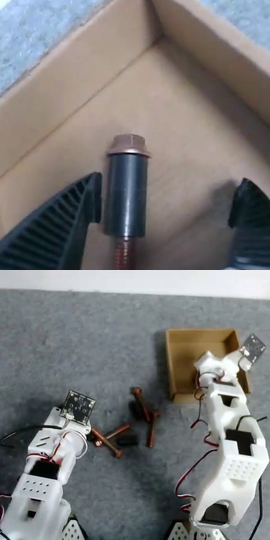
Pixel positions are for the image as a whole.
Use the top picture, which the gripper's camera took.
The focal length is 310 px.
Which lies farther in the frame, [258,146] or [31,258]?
[258,146]

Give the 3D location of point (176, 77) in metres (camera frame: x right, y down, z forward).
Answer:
(0.022, -0.030, 0.160)

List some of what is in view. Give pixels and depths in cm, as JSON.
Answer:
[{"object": "box floor", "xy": [186, 125], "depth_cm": 14.9}]

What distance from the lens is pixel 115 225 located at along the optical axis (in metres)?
0.13

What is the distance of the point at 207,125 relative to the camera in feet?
0.47

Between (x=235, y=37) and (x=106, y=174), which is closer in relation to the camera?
(x=235, y=37)

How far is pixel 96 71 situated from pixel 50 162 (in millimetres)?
58

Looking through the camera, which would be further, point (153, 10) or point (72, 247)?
point (153, 10)

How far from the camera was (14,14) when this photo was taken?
9.66 inches

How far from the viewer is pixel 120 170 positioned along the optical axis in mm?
137

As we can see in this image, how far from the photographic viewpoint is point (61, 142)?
0.587ft

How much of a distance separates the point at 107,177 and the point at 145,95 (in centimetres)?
5.0

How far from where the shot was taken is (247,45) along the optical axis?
108mm

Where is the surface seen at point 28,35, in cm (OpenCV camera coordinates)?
(-8.0, -7.5, 22.9)

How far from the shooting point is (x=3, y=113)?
0.516ft

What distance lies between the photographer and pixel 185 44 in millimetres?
156

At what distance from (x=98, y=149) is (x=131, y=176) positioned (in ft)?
0.12

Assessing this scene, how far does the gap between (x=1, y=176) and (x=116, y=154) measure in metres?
0.09
